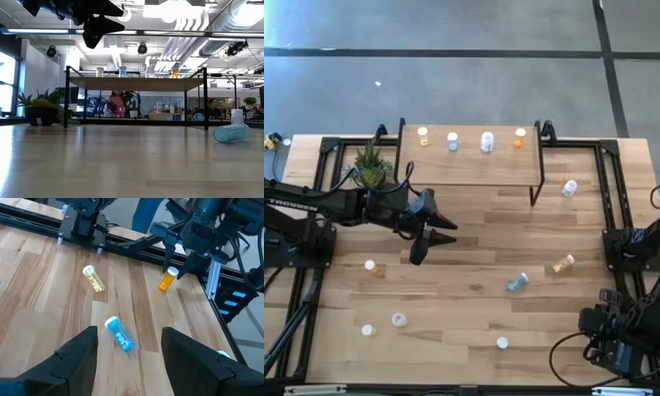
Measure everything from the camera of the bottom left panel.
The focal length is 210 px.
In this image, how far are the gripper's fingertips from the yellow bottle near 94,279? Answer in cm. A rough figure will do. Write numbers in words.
Thirty-seven centimetres
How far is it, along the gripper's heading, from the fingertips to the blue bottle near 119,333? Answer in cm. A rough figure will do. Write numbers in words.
Twenty-four centimetres
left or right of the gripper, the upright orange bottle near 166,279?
Right
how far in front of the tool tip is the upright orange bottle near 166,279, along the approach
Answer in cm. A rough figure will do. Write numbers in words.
Forty-one centimetres
